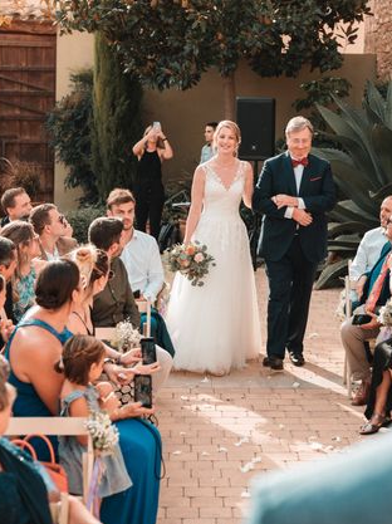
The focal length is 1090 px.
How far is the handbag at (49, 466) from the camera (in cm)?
433.2
